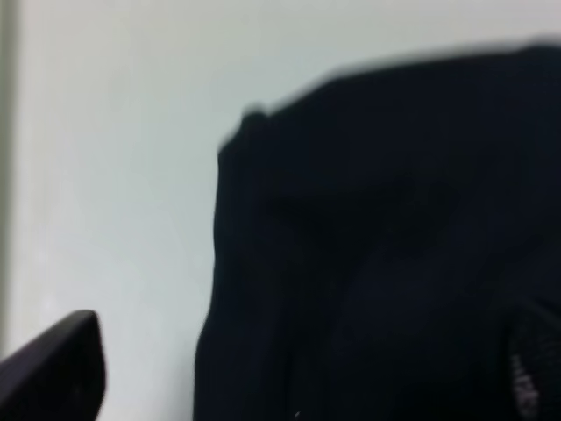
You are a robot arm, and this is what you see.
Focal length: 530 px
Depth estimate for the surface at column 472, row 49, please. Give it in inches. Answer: ~8.5 inches.
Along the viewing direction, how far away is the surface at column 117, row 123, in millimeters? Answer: ~199 millimeters.
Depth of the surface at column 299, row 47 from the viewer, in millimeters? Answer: ~213 millimeters.
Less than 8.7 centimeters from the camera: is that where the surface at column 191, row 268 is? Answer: Nope.
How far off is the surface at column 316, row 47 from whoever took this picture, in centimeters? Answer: ~21.3 centimeters.
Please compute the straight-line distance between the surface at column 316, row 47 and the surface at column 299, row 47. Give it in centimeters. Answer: ~0.7 centimeters.
